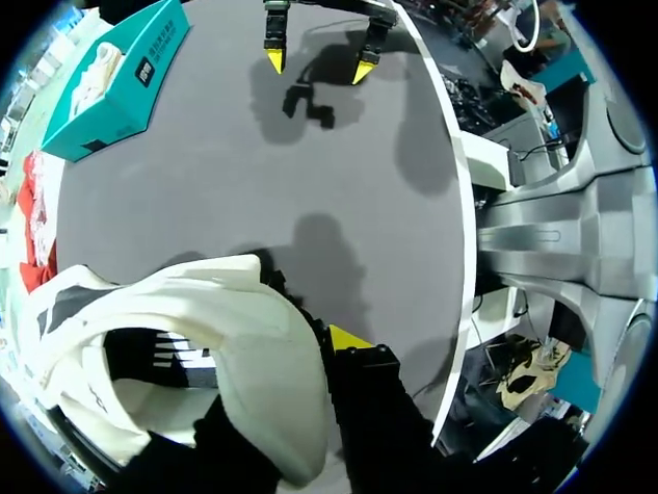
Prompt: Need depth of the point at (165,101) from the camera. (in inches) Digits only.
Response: 10.6

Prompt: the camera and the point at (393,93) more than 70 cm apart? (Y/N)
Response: N

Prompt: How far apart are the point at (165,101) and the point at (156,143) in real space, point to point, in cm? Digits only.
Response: 10.0

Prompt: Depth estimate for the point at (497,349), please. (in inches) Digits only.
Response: 51.6

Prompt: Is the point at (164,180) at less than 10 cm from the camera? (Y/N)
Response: N

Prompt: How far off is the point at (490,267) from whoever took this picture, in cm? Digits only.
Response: 61.7

